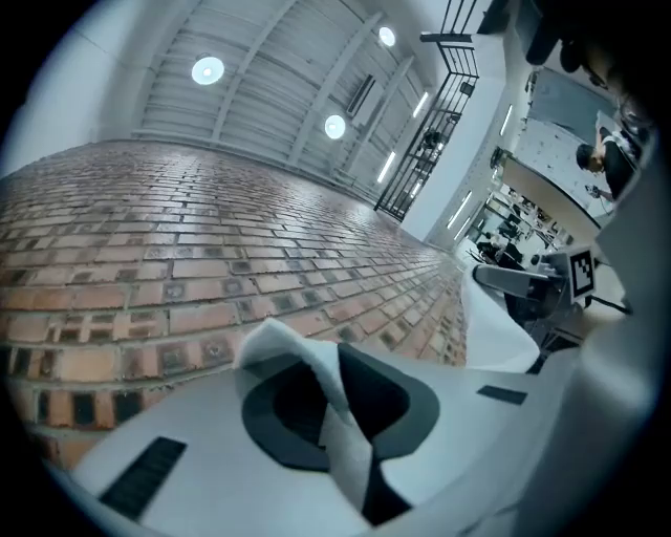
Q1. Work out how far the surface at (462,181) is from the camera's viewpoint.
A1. around 2.40 m

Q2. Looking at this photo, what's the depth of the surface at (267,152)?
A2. around 3.16 m

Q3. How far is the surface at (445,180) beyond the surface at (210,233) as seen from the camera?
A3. around 2.17 m

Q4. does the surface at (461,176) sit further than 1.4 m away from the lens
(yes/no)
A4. yes

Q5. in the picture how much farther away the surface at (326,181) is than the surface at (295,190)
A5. around 2.90 m

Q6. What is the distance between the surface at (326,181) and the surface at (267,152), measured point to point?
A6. around 1.82 m

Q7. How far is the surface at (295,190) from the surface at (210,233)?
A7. around 1.24 m

